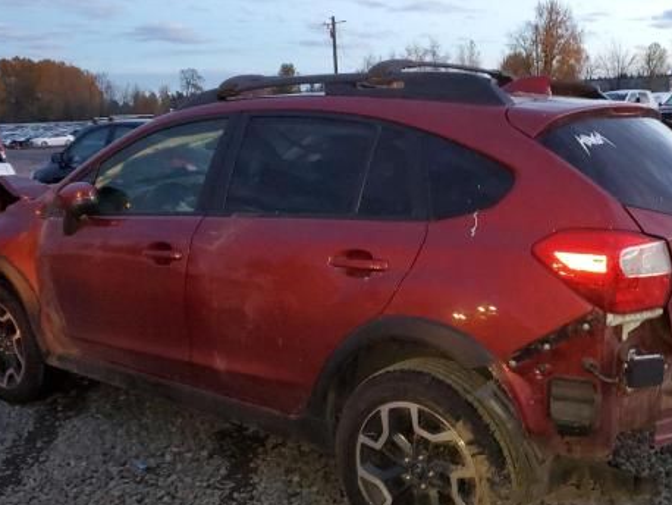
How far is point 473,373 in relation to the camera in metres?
2.61

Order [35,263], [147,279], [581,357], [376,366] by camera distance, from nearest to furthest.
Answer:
[581,357] → [376,366] → [147,279] → [35,263]

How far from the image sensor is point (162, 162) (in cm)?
385

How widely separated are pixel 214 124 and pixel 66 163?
8.91m

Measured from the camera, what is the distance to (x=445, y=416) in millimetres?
2607

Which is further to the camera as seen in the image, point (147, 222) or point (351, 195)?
point (147, 222)

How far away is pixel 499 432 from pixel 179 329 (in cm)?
161

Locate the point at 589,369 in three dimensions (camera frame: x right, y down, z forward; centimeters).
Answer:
(80, 37, 239)

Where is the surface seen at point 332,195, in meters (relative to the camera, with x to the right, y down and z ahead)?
(-0.01, -0.22, 3.04)

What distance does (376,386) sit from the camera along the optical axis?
109 inches

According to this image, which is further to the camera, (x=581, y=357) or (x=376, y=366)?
(x=376, y=366)

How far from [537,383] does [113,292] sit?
216 cm

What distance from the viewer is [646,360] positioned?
2.39 meters

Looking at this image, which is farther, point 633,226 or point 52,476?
point 52,476

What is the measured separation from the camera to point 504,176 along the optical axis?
2656mm

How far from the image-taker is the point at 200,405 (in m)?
3.50

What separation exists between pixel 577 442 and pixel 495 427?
0.27m

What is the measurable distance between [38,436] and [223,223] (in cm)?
174

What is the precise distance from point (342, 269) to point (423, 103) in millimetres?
713

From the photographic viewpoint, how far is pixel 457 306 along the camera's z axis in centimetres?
256

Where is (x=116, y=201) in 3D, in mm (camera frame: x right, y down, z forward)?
(-1082, -249, 3892)

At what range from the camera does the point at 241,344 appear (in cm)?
325

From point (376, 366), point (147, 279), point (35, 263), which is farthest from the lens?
point (35, 263)
